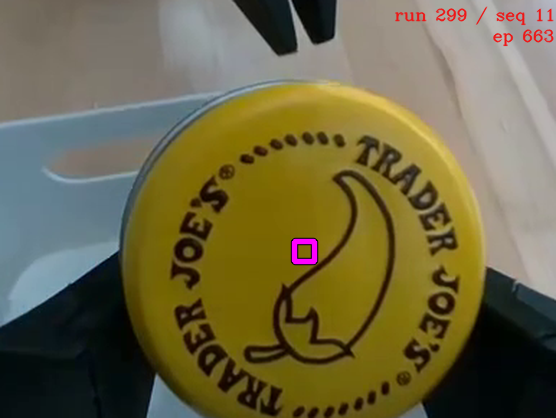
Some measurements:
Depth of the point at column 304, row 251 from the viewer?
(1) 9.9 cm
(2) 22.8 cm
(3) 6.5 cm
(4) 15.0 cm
3
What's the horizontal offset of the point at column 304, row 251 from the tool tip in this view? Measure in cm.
right by 0.1 cm
